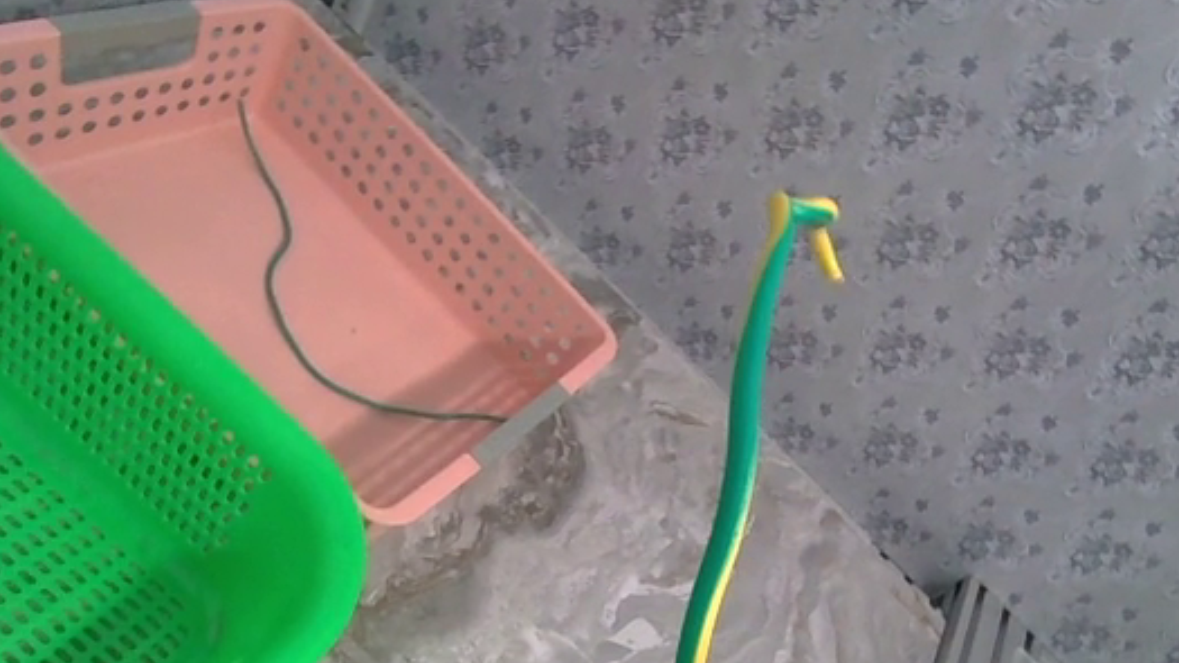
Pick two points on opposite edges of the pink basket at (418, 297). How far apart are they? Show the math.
Actual size ≈ 29.8 cm
Edges: (90, 13), (512, 443)
Apparent size = √((512 − 90)² + (443 − 13)²) = 602 px
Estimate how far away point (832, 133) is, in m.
0.624
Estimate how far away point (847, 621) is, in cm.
64.0
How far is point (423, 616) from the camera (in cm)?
45.8
